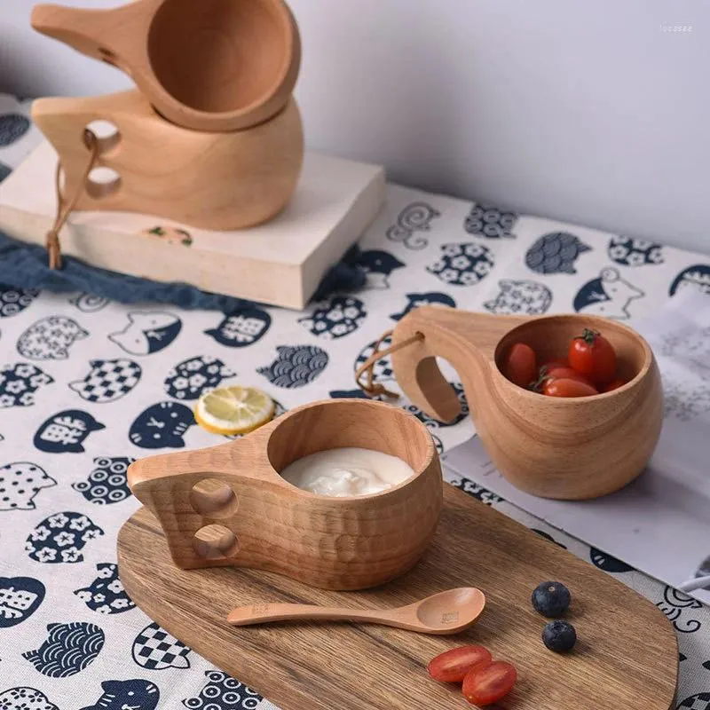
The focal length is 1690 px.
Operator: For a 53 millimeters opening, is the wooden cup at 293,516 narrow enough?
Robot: no
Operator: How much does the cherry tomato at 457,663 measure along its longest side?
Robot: 30 millimeters
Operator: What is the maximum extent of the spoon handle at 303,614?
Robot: 81 millimeters
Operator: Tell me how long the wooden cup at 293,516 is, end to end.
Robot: 147 millimeters
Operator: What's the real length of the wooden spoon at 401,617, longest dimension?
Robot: 124 millimeters
